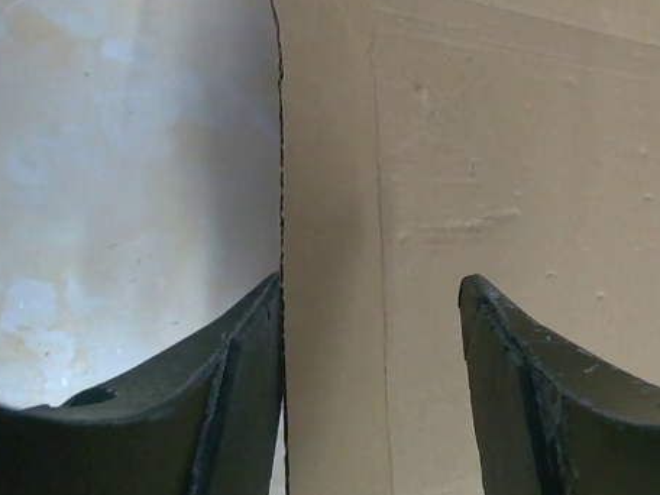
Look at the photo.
- i need the depth for the surface at (240, 251)
In centimetres, please.
- I'd estimate 20 cm.
- i need the depth for the surface at (345, 306)
In centimetres, please.
- I'd estimate 19 cm.
- i need the depth for the surface at (272, 236)
In centimetres, please.
- I'd estimate 20 cm.
